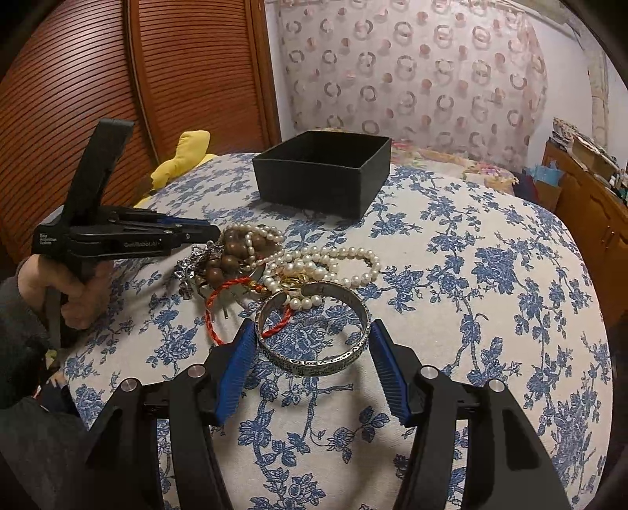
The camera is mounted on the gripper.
Compute the depth of the yellow plush toy at [188, 153] in camera coordinates.
=> 0.596 meters
I'd like to know the distance between the open black box at [314, 188] and the yellow plush toy at [188, 153].
=> 0.576 meters
At what distance from the camera does point [166, 430] appear?
=> 0.104 meters
how far is point [309, 454] from point [367, 296] in real life
=> 0.114 meters
closer one? point [125, 249] / point [179, 221]
=> Point [125, 249]
How far does the open black box at [314, 188] lie from the point of view of this shot?
=> 0.235 meters
